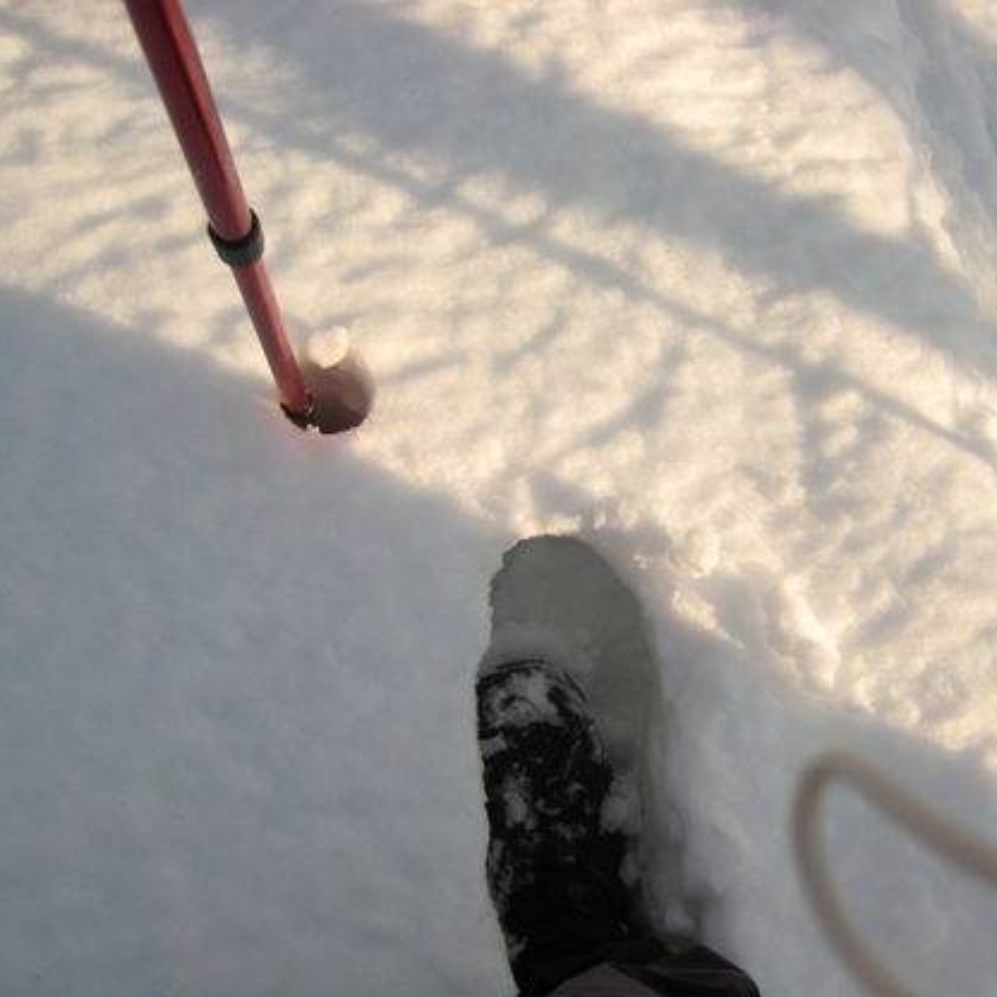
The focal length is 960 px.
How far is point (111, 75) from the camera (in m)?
0.755
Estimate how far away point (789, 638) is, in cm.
63.9
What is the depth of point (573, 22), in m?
0.822
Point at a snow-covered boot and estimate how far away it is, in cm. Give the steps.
Position in the image: (550, 828)
Edge pixels: (526, 660), (569, 976)
Size in pixels = sqrt((569 - 526)^2 + (976 - 660)^2) = 319 px
Real size: about 22.0 cm
Distance = focal length * real size / size in pixels = 960 * 22.0 / 319 = 66.2 cm
